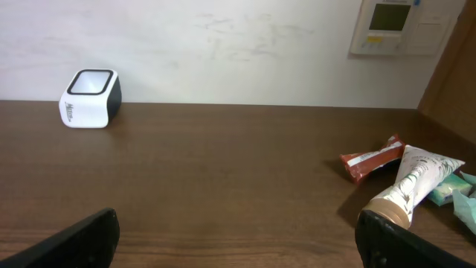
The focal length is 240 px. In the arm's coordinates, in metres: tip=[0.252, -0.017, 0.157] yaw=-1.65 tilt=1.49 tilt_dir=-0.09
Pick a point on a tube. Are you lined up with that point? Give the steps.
Tube: at (427, 167)
Where the gripper would land if lowered vertically: below the image
Error right in the image ≈ 0.266 m
Error up in the image ≈ 0.198 m
Image right, in the arm's axes = (cos(yaw), sin(yaw)) = (cos(-1.65), sin(-1.65)) = (-0.079, -0.997)
Image up, in the arm's axes = (-sin(yaw), cos(yaw)) = (0.997, -0.079)
Move = error right * image right + error up * image up = 0.266 * (-0.079, -0.997) + 0.198 * (0.997, -0.079) = (0.176, -0.281) m
Goal = tip + move = (0.252, -0.017) + (0.176, -0.281) = (0.428, -0.298) m
Length of the move = sqrt(0.176^2 + (-0.281)^2) = 0.332 m
Lined up (within 0.02 m)? 0.332 >= 0.02, so no
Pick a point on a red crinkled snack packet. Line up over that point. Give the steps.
Red crinkled snack packet: at (362, 163)
Where the gripper would land if lowered vertically: below the image
Error right in the image ≈ 0.204 m
Error up in the image ≈ 0.240 m
Image right, in the arm's axes = (cos(yaw), sin(yaw)) = (cos(-1.65), sin(-1.65)) = (-0.079, -0.997)
Image up, in the arm's axes = (-sin(yaw), cos(yaw)) = (0.997, -0.079)
Move = error right * image right + error up * image up = 0.204 * (-0.079, -0.997) + 0.240 * (0.997, -0.079) = (0.223, -0.222) m
Goal = tip + move = (0.252, -0.017) + (0.223, -0.222) = (0.475, -0.239) m
Length of the move = sqrt(0.223^2 + (-0.222)^2) = 0.315 m
Lined up before the move (within 0.02 m)? 0.315 >= 0.02, so no
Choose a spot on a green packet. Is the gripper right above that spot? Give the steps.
Green packet: at (454, 183)
Where the gripper would land if lowered vertically: below the image
Error right in the image ≈ 0.315 m
Error up in the image ≈ 0.197 m
Image right, in the arm's axes = (cos(yaw), sin(yaw)) = (cos(-1.65), sin(-1.65)) = (-0.079, -0.997)
Image up, in the arm's axes = (-sin(yaw), cos(yaw)) = (0.997, -0.079)
Move = error right * image right + error up * image up = 0.315 * (-0.079, -0.997) + 0.197 * (0.997, -0.079) = (0.172, -0.330) m
Goal = tip + move = (0.252, -0.017) + (0.172, -0.330) = (0.424, -0.347) m
Length of the move = sqrt(0.172^2 + (-0.330)^2) = 0.372 m
Lined up (within 0.02 m)? 0.372 >= 0.02, so no
